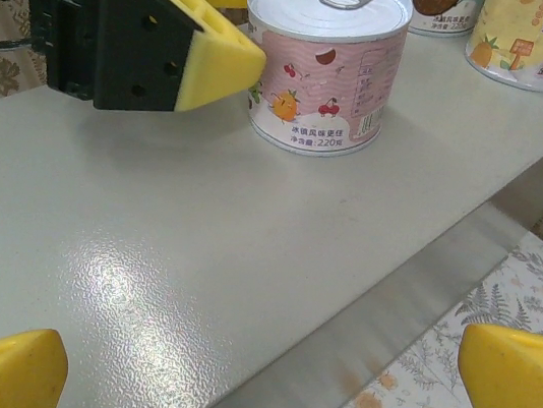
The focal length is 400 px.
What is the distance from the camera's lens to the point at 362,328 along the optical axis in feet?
0.65

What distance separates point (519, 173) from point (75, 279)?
20.8cm

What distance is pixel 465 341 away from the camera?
0.311ft

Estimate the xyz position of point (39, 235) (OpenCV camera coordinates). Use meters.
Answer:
(-0.096, 0.013, 0.160)

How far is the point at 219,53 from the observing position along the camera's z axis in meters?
0.15

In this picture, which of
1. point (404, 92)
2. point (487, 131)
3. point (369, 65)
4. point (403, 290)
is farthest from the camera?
point (404, 92)

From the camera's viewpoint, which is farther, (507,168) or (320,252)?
(507,168)

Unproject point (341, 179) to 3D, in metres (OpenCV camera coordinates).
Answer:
(0.033, -0.012, 0.191)

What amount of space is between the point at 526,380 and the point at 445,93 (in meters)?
0.20

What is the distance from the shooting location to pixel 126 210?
0.564 feet

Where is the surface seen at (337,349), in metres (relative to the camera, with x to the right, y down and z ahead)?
(0.031, 0.068, 0.189)

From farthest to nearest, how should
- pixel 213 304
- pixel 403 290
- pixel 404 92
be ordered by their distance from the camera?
pixel 404 92
pixel 403 290
pixel 213 304

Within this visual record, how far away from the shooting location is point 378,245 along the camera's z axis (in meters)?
0.17

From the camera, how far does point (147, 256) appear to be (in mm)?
157

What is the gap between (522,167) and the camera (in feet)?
0.66

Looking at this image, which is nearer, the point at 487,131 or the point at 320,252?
the point at 320,252

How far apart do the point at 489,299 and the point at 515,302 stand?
0.110ft

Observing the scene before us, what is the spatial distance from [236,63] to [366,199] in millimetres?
83

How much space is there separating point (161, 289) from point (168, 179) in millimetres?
58

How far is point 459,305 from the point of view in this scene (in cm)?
53.7

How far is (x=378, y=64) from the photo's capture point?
170 mm

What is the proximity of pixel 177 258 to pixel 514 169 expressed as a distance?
16.8 cm

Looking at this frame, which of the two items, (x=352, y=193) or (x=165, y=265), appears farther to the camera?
(x=352, y=193)
